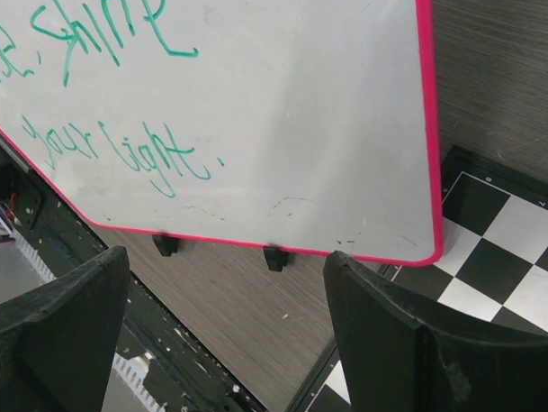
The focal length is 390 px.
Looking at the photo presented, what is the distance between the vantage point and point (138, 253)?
48.8 cm

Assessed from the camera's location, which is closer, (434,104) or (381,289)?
(381,289)

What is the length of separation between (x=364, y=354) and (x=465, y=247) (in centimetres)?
22.8

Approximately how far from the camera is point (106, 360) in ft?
0.39

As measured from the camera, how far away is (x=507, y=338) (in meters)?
0.07

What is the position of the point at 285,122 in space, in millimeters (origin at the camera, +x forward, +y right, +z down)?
(246, 7, -52)

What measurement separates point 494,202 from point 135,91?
0.27m

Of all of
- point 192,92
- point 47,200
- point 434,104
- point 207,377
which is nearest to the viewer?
point 434,104

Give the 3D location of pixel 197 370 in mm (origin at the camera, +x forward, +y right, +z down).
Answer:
(444, -90, 192)

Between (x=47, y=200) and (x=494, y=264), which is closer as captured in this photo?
(x=494, y=264)

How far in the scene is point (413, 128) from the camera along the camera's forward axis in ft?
0.72

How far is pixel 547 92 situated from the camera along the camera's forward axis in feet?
0.98

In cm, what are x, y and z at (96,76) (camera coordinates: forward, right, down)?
(27.2, -12.9, -9.5)

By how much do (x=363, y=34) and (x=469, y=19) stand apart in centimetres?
18.6

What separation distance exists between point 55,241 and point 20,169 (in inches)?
6.00

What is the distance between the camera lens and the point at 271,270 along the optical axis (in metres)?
0.40

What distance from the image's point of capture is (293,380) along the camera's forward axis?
38.9cm

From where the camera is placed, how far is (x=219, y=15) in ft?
0.67

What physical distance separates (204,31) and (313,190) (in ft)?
0.43

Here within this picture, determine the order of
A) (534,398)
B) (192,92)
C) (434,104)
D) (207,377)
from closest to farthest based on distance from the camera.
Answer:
(534,398) < (434,104) < (192,92) < (207,377)

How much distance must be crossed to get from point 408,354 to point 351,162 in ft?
0.60

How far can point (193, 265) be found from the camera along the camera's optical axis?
0.45 m
